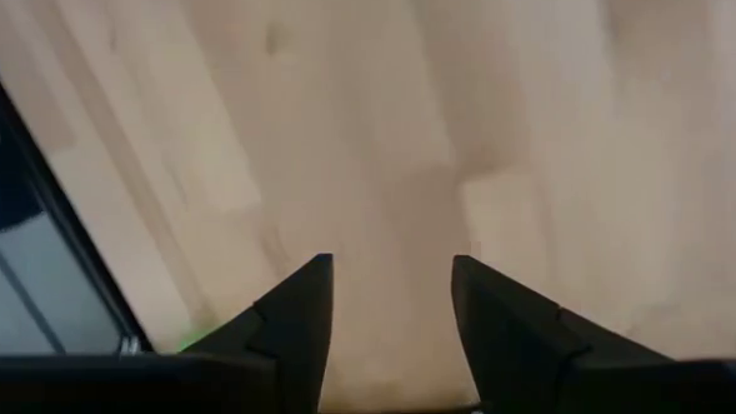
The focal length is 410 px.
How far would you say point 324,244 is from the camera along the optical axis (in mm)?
296

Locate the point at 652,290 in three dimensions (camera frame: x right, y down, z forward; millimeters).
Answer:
(175, 52, 252)

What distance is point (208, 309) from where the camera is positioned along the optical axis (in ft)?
1.15

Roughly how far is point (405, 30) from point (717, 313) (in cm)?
25.2

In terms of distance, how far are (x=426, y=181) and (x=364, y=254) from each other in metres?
0.07

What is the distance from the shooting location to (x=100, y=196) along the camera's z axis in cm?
33.0

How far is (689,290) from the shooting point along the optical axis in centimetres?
24.7

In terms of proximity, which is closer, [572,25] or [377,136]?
[572,25]

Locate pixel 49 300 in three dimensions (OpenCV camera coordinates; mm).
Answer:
(-316, 93, 393)

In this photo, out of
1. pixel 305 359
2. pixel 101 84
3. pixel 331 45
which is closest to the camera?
pixel 305 359

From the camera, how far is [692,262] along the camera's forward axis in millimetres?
240

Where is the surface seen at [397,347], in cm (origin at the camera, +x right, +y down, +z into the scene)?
(2.3, 10.8, 31.5)

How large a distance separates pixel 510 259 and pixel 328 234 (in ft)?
0.41

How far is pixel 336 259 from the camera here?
0.30 meters

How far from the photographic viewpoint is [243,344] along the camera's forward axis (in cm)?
6.0

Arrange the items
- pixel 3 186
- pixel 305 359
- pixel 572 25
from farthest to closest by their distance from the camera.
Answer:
pixel 3 186
pixel 572 25
pixel 305 359

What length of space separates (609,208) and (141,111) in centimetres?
31.8

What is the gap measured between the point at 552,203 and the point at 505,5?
116mm

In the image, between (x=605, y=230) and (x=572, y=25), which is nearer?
(x=572, y=25)

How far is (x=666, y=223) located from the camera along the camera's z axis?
23.6 centimetres

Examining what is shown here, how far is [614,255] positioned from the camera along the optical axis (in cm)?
24.9

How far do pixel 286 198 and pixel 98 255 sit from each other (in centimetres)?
20.2
